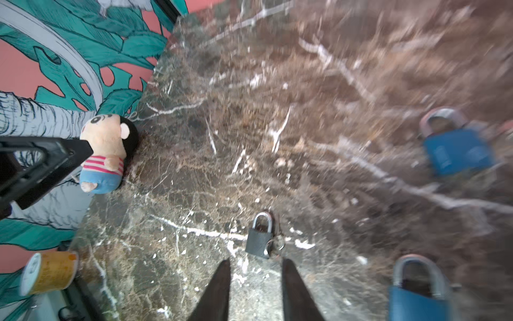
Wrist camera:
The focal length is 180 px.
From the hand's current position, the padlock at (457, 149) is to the right.
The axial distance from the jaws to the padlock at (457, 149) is 0.085 m.
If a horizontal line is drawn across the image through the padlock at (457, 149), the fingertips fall below it.
